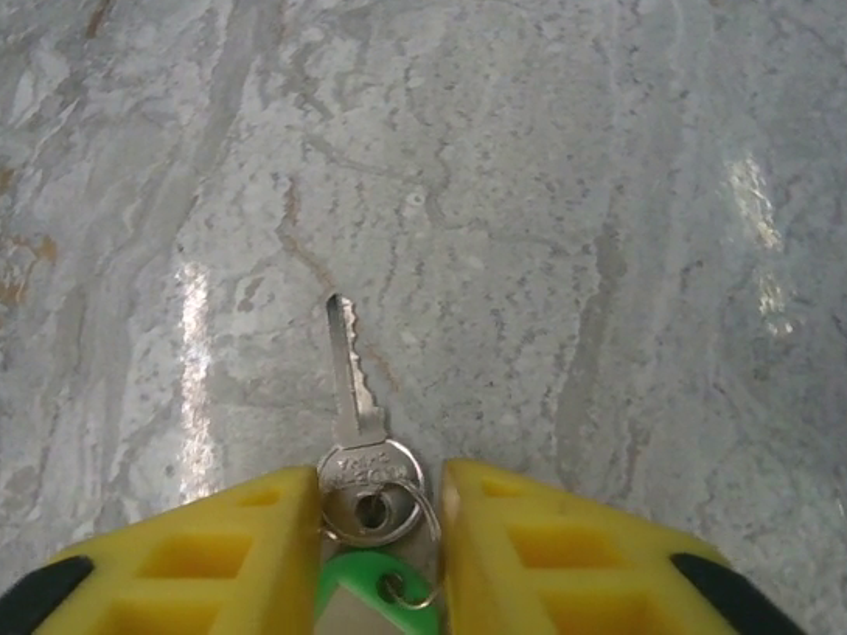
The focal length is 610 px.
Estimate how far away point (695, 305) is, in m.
0.104
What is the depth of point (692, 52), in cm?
12.2
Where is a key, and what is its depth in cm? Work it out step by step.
Pixel: (367, 511)
Edge pixels: (346, 300), (381, 546)
Apparent size = √((381 − 346)² + (546 − 300)²) = 248 px
Real size ≈ 4.1 cm
Distance = focal length × real size / apparent size = 610 × 4.1 / 248 = 10.1 cm
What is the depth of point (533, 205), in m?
0.114
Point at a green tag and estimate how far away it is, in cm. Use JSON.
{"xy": [353, 573], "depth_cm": 9.3}
